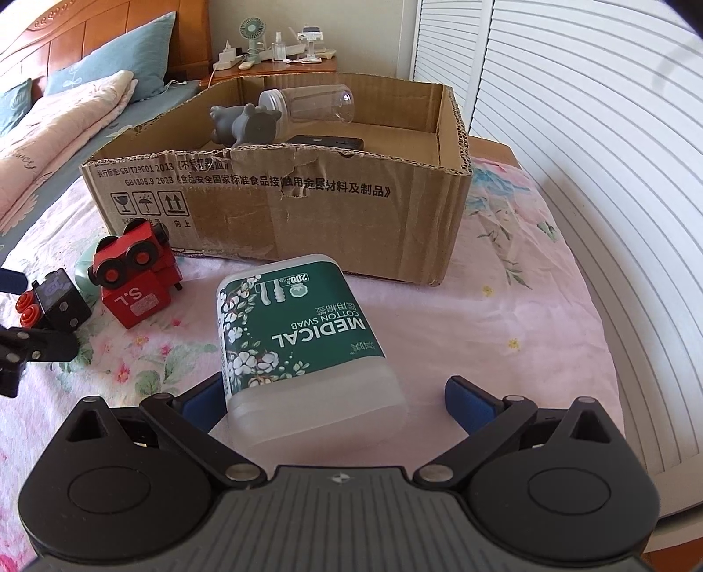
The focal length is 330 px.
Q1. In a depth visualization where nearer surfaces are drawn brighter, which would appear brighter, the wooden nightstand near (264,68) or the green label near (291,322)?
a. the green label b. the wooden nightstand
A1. a. the green label

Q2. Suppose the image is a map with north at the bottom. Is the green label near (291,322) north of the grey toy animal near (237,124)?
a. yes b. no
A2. a. yes

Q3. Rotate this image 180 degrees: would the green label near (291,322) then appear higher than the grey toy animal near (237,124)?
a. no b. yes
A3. b. yes

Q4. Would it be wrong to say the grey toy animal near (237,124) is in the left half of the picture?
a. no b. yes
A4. a. no

